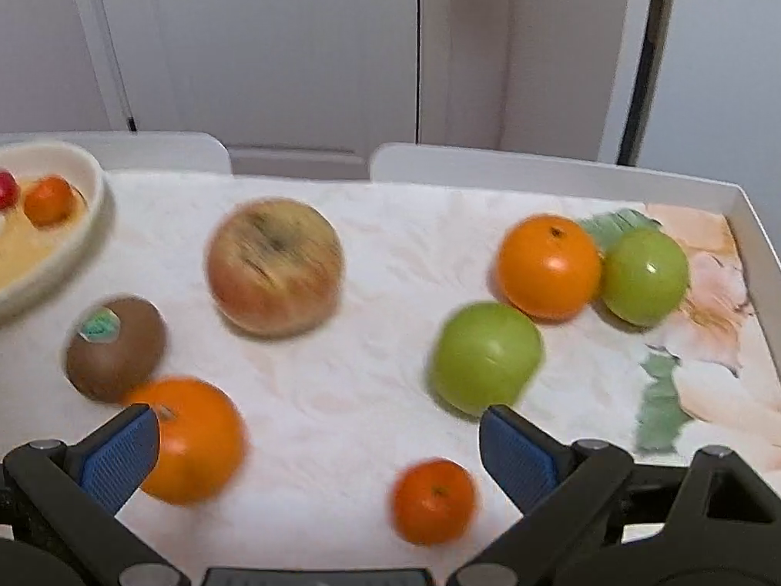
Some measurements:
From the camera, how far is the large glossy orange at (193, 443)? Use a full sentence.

From the lens, the large glossy orange at (193, 443) is about 22.6 cm away.

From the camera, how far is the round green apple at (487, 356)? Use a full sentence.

From the lens, the round green apple at (487, 356) is about 24.1 cm away.

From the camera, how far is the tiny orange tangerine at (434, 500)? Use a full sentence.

From the lens, the tiny orange tangerine at (434, 500) is about 21.0 cm away.

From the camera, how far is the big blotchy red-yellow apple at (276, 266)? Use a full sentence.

From the lens, the big blotchy red-yellow apple at (276, 266) is about 27.5 cm away.

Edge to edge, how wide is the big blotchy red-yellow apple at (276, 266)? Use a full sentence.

A gripper closing on the big blotchy red-yellow apple at (276, 266) needs an opening of about 6.9 cm.

